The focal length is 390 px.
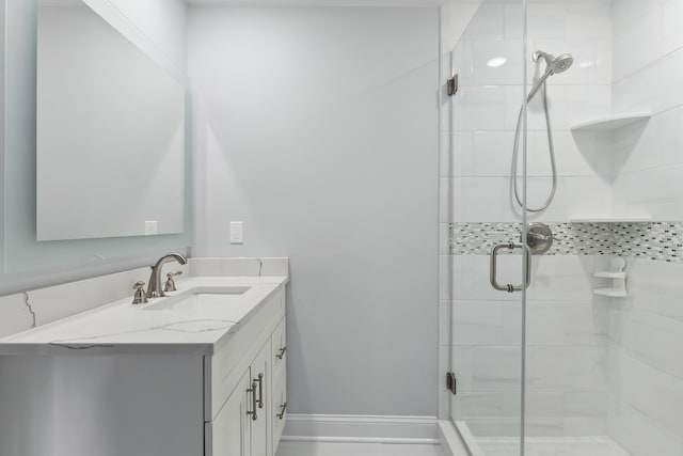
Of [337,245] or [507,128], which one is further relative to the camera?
[337,245]

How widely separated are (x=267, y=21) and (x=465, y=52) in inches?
43.4

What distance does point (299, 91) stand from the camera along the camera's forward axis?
215cm

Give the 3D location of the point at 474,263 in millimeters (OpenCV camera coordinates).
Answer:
(624, 165, 1812)

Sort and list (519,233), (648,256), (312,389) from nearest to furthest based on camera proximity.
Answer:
(519,233)
(648,256)
(312,389)

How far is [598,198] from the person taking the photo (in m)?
1.98

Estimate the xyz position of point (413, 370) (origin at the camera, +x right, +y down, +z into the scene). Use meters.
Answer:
(0.40, 0.79, 2.16)

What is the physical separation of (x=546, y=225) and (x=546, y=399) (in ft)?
3.00

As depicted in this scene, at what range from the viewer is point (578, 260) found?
2.00 meters

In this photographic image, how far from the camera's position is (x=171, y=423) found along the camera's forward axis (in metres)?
0.98

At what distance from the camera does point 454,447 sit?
1.89 m

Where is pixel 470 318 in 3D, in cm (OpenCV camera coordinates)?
(62, 44, 187)

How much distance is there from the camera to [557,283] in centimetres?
201

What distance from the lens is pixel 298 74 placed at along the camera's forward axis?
216cm

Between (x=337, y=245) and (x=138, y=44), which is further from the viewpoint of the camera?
(x=337, y=245)

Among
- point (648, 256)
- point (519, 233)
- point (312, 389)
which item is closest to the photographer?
point (519, 233)

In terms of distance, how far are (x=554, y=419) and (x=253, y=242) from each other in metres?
1.85

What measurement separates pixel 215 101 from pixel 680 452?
9.05 feet

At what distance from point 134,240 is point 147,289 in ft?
0.81

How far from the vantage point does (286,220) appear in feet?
7.09

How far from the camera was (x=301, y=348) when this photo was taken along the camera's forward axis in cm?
217

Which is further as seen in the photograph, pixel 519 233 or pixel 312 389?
pixel 312 389

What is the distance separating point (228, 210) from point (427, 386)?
4.87 feet
